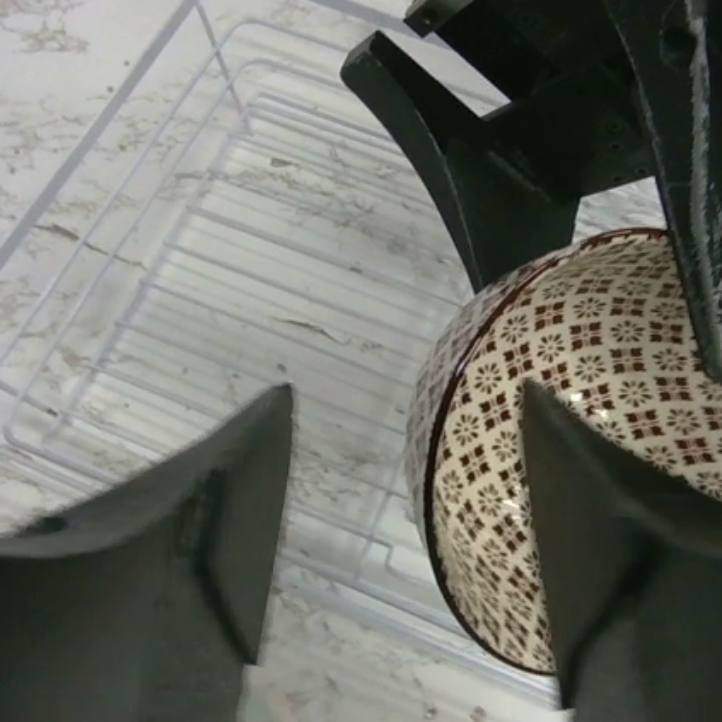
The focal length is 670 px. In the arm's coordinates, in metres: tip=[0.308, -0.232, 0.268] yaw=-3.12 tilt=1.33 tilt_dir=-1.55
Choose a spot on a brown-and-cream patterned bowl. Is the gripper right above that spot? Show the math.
Brown-and-cream patterned bowl: pixel (591, 321)
Where the gripper would land: (404, 418)
Error right in the image ≈ 0.057 m
Error up in the image ≈ 0.038 m
Image right, in the arm's axes = (cos(yaw), sin(yaw)) = (cos(-3.12), sin(-3.12)) = (-1.000, -0.022)
Image up, in the arm's axes = (-sin(yaw), cos(yaw)) = (0.022, -1.000)
Move = error right * image right + error up * image up = 0.057 * (-1.000, -0.022) + 0.038 * (0.022, -1.000) = (-0.056, -0.039) m
Target = tip + move = (0.308, -0.232) + (-0.056, -0.039) = (0.252, -0.271) m
Length of the move = sqrt((-0.056)^2 + (-0.039)^2) = 0.068 m
Lined up (within 0.02 m)? 0.068 >= 0.02, so no
